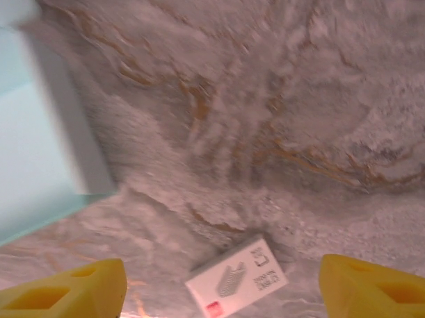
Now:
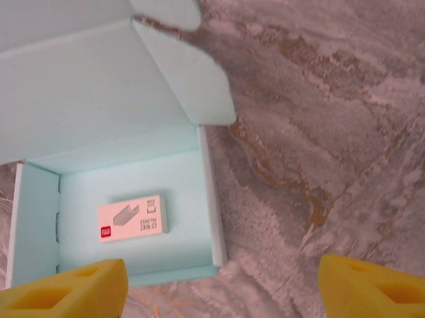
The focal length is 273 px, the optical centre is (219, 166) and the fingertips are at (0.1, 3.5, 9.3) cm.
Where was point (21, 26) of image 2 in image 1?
out of view
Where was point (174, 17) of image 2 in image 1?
out of view
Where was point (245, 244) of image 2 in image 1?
[128, 160]
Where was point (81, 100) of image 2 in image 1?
out of view
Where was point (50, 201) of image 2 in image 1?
out of view
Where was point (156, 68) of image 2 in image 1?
out of view
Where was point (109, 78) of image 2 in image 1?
out of view
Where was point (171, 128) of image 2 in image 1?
out of view
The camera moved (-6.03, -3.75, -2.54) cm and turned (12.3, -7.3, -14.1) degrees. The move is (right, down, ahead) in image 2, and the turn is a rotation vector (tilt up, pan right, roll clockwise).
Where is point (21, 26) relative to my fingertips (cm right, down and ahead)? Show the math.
In image 1: out of view, so can't triangulate
Depth by eye ≈ 10.4 cm
Right of the camera ≈ -7.6 cm
Down from the camera ≈ -5.5 cm
From the fingertips = (right, down, depth) − fingertips = (-7.6, -5.5, 10.4) − (0.1, 3.5, 9.3) = (-7.7, -9.0, 1.1) cm
Between the fingers? no
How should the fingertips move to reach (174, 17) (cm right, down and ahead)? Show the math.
In image 1: out of view, so can't triangulate
Depth by eye ≈ 9.9 cm
Right of the camera = (x − centre x) × depth ÷ focal length = (174 − 219) × 9.9 ÷ 273 = -1.6 cm
Down from the camera = (y − centre y) × depth ÷ focal length = (17 − 166) × 9.9 ÷ 273 = -5.4 cm
From the fingertips = (right, down, depth) − fingertips = (-1.6, -5.4, 9.9) − (0.1, 3.5, 9.3) = (-1.7, -8.9, 0.6) cm
Between the fingers? no
